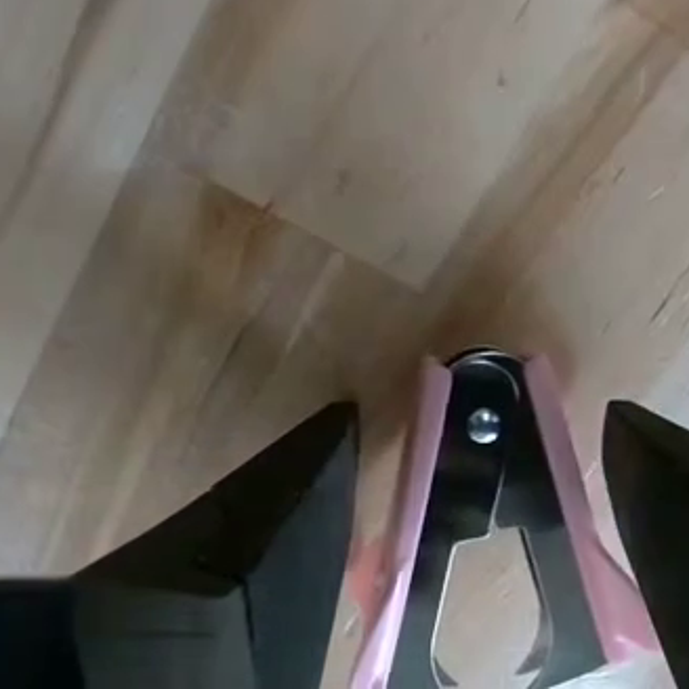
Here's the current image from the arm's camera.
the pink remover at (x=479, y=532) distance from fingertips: 16 mm
